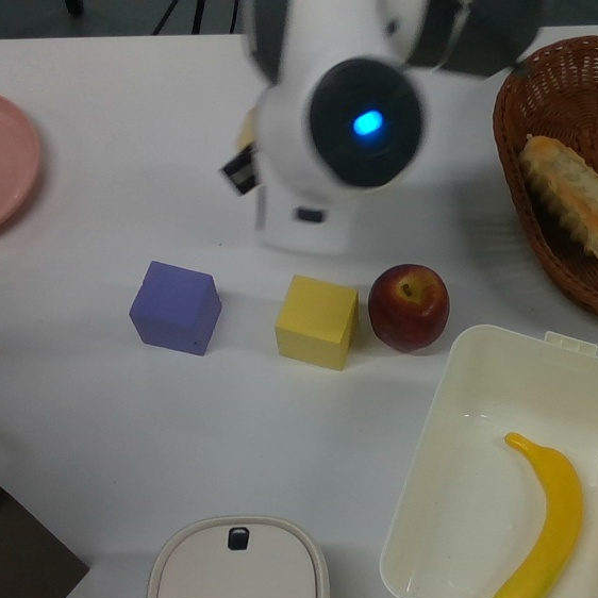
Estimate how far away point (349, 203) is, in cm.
66.9
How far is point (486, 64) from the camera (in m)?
0.591
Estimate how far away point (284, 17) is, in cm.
53.6
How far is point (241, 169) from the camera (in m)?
0.762
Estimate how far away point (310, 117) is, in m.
0.513
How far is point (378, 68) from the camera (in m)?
0.512
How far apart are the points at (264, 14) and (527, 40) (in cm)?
16.1
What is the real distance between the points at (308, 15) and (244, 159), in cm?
26.2
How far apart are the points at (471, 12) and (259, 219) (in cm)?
20.5
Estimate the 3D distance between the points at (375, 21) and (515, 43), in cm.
10.0
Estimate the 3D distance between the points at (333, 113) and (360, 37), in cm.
4.4
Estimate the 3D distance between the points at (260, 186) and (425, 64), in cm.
14.4
